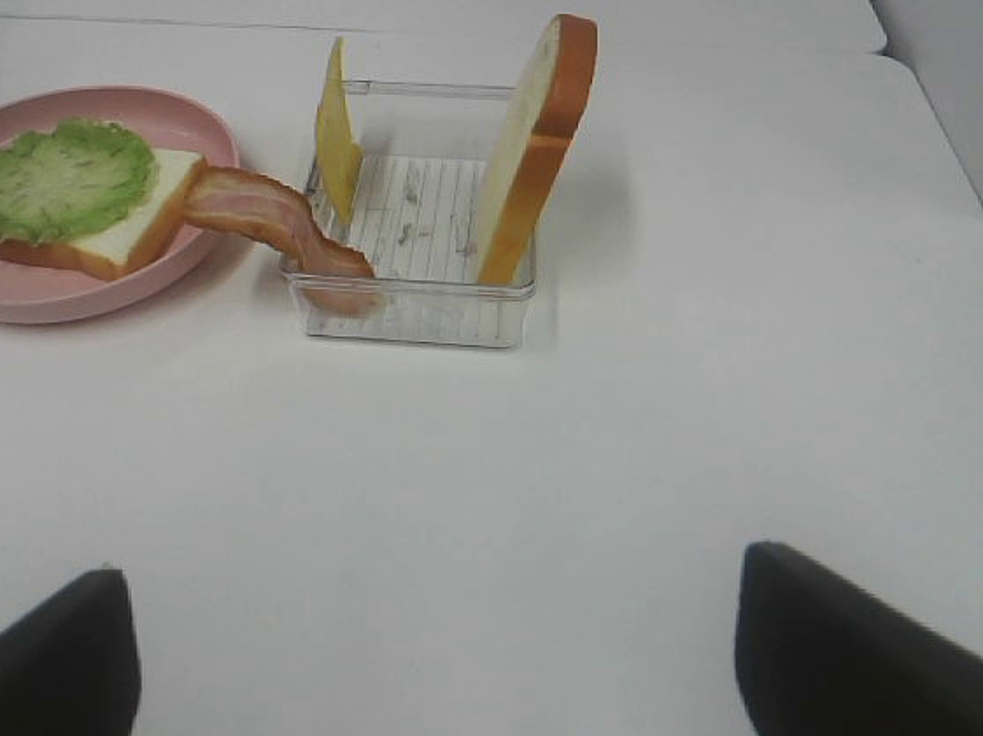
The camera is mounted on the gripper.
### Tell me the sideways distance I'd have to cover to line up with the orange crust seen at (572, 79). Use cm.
right 7.5

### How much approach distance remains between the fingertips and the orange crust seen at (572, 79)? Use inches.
12.8

